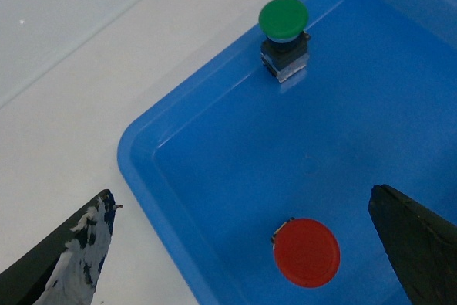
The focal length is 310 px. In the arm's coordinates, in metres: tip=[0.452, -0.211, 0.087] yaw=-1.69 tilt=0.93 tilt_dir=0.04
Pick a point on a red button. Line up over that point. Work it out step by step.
Red button: pixel (307, 252)
Going straight down, the gripper lands at: (276, 230)
Gap right in the image ≈ 0.021 m
Gap up in the image ≈ -0.017 m
Image right, in the arm's axes = (cos(yaw), sin(yaw)) = (cos(-1.69), sin(-1.69)) = (-0.119, -0.993)
Image up, in the arm's axes = (-sin(yaw), cos(yaw)) = (0.993, -0.119)
Move = gap right * image right + gap up * image up = 0.021 * (-0.119, -0.993) + (-0.017) * (0.993, -0.119) = (-0.019, -0.019) m
Goal = tip + move = (0.452, -0.211) + (-0.019, -0.019) = (0.433, -0.230) m
Distance to move = sqrt((-0.019)^2 + (-0.019)^2) = 0.027 m
Already lined up (within 0.02 m)? 0.027 >= 0.02, so no
